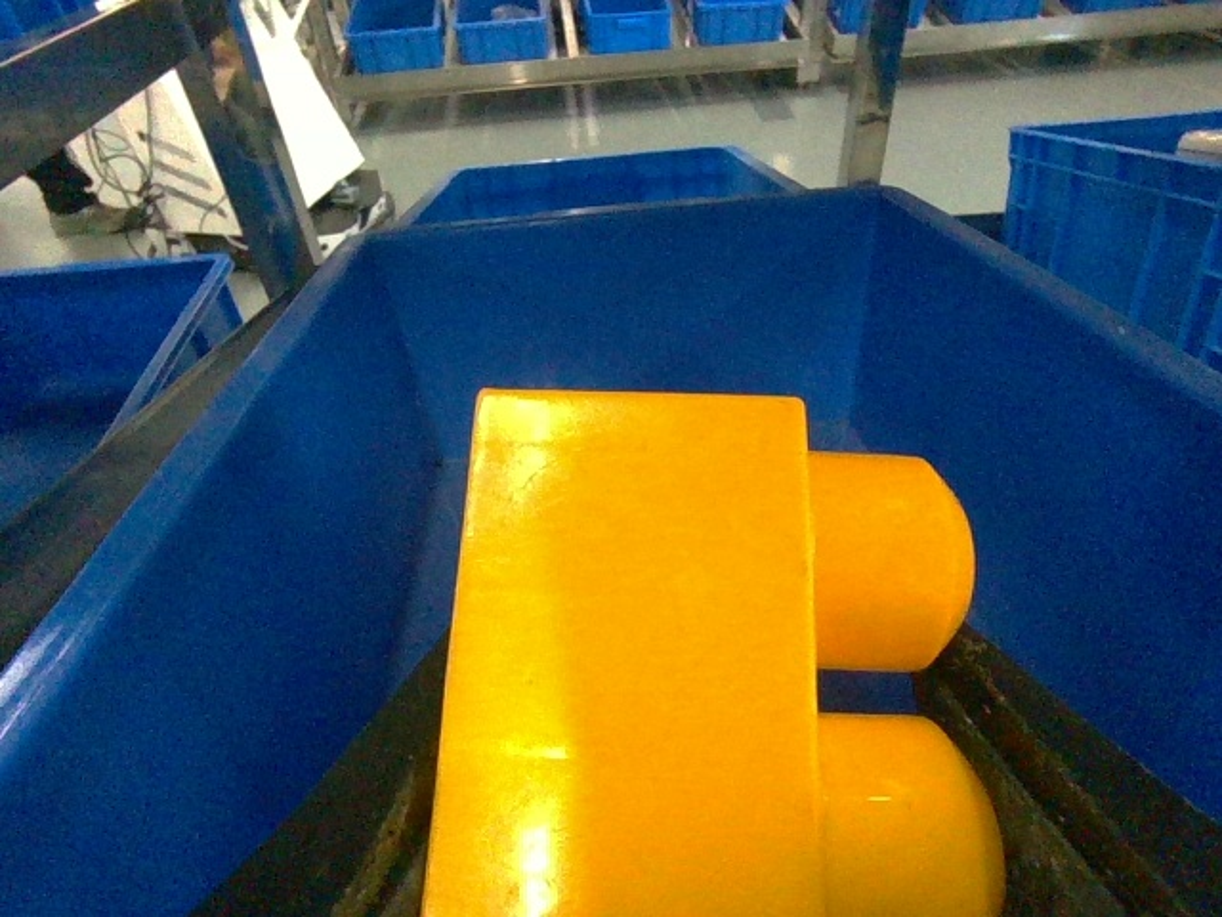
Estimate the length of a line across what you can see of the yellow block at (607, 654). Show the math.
Real size ≈ 3.3 cm
Edges: (449, 654), (814, 654)
Apparent size = 814 - 449 = 365 px
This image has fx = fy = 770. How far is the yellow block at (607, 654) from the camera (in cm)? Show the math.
Depth = focal length * real size / apparent size = 770 * 3.3 / 365 = 7.0 cm
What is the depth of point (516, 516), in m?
0.074
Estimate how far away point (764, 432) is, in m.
0.079
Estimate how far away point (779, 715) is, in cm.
6.9
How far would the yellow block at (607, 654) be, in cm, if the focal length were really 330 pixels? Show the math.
Depth = focal length * real size / apparent size = 330 * 3.3 / 365 = 3.0 cm
